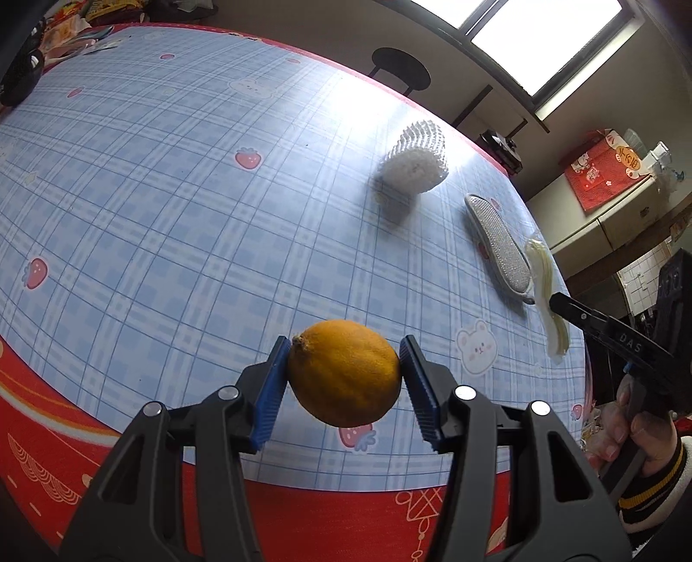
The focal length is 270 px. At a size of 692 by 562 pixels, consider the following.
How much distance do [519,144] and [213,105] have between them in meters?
1.737

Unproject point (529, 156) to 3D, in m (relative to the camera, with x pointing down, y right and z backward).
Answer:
(-0.797, 1.210, -1.321)

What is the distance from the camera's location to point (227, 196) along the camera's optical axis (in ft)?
0.621

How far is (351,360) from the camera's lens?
0.094m

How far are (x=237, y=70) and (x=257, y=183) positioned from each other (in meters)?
0.249

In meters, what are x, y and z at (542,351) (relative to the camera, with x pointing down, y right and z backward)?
(0.107, 0.284, -0.297)

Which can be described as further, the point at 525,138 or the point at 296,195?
the point at 525,138

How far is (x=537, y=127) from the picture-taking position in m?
1.121

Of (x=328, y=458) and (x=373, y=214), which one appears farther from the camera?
(x=373, y=214)

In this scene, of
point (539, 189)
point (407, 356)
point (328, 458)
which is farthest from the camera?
point (539, 189)

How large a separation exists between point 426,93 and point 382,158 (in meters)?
1.190

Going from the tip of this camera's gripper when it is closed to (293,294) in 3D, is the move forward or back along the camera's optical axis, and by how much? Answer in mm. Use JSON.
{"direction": "forward", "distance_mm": 51}

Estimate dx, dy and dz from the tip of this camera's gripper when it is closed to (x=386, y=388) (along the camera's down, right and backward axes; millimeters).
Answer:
(7, 15, 37)

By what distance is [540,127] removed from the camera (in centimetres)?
111.0

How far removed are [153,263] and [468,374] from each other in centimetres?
27.4

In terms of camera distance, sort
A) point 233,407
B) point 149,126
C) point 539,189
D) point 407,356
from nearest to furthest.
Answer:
point 233,407 → point 407,356 → point 149,126 → point 539,189

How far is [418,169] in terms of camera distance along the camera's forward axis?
0.258 m

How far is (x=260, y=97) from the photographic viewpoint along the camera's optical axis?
0.874 feet

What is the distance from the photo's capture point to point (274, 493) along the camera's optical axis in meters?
0.116

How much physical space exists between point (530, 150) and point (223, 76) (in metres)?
1.784

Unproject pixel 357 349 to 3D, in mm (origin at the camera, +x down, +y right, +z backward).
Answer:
(27, 4, -97)

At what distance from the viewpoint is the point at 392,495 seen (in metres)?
0.143

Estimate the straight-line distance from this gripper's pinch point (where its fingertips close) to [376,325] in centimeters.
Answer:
7.2

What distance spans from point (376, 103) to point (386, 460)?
1.618 feet

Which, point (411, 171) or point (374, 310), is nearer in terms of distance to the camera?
point (374, 310)

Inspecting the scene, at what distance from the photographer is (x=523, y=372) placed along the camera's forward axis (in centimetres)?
26.0

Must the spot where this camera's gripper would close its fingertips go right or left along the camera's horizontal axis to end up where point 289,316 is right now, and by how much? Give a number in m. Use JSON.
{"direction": "left", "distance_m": 0.037}
